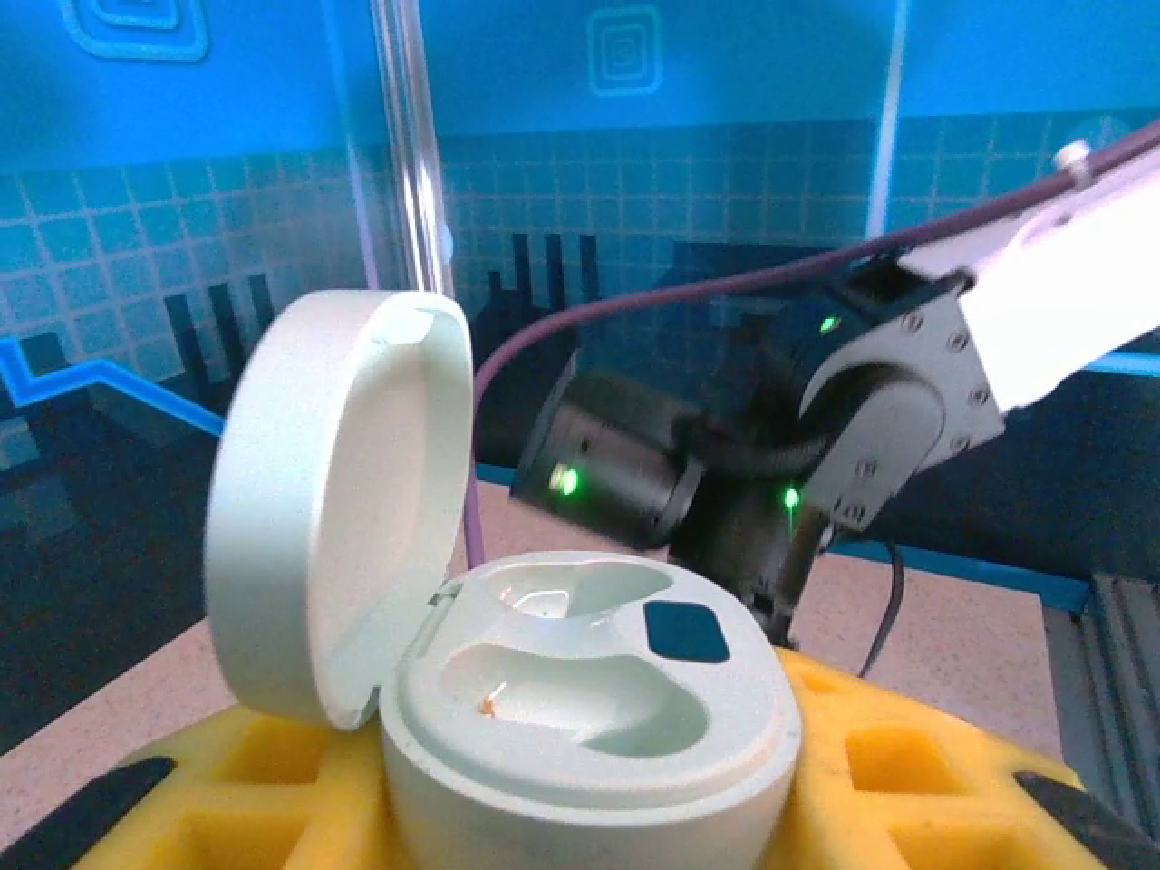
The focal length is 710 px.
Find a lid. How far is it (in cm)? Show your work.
Location: (359, 354)
Endpoints: (293, 716), (377, 293)
Span in the image = sqrt((377 - 293)^2 + (716 - 293)^2) = 431 px
Physical span ≈ 3.5 cm
Distance = focal length * physical span / span in the image = 710 * 3.5 / 431 = 5.8 cm
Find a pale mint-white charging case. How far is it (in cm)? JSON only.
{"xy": [553, 738], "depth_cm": 5.5}
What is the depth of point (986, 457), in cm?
65.6
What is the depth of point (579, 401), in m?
0.255
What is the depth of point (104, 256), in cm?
54.5
